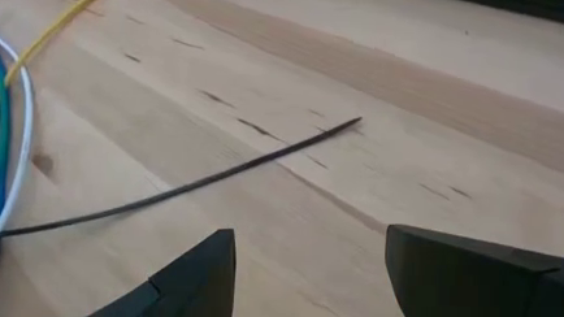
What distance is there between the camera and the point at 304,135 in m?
0.23

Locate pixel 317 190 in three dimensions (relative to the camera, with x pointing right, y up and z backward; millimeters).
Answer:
(17, -16, -206)

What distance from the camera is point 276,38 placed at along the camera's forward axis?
0.900 feet

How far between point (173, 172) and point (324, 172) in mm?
88

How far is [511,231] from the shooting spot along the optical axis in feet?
0.56

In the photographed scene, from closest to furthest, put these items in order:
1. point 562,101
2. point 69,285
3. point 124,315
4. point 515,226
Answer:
point 124,315 < point 515,226 < point 562,101 < point 69,285

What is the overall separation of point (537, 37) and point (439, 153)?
3.28 inches

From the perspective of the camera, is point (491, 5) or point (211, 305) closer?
point (211, 305)

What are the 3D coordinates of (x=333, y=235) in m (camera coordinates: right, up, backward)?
(0.023, -0.035, -0.191)

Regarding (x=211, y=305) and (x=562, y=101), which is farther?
(x=562, y=101)

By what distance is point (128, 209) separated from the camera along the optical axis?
235 mm

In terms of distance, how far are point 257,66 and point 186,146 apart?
6.7 cm

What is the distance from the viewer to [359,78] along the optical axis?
236 mm

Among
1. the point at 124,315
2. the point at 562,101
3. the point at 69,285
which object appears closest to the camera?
the point at 124,315

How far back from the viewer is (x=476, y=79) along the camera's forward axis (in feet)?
0.70

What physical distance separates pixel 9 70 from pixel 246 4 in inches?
8.29

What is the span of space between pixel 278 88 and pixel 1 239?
193 mm

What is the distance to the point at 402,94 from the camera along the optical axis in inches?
8.74

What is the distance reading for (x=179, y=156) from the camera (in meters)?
0.24

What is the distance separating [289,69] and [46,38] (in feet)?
0.80

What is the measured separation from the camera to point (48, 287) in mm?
223

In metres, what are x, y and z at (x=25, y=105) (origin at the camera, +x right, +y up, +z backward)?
(-0.195, 0.040, -0.316)

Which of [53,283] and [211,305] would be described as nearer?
[211,305]
